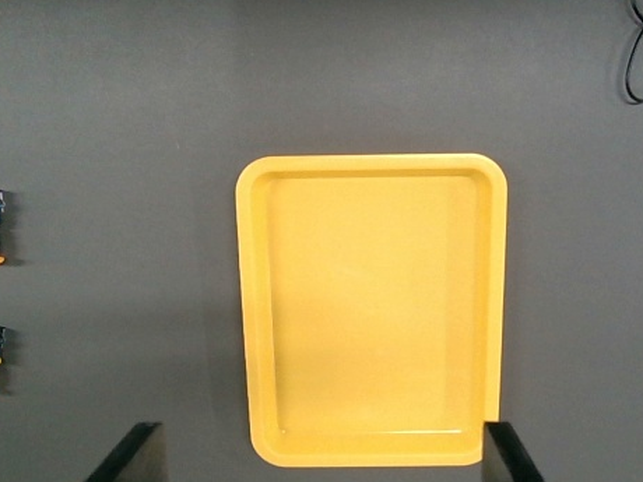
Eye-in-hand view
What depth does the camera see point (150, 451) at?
14.1 cm
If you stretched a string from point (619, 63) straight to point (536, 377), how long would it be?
33.4 cm
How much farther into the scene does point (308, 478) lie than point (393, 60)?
8.7 cm
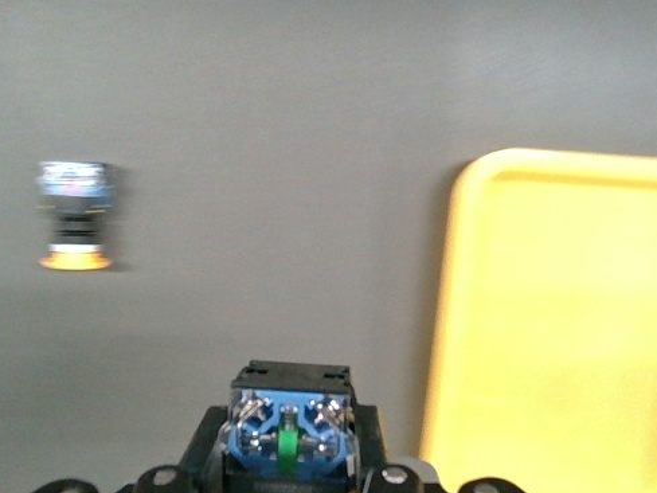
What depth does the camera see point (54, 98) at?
37.2 cm
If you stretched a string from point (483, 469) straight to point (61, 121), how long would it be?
44.4 cm
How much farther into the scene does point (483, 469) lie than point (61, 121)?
7.6 cm
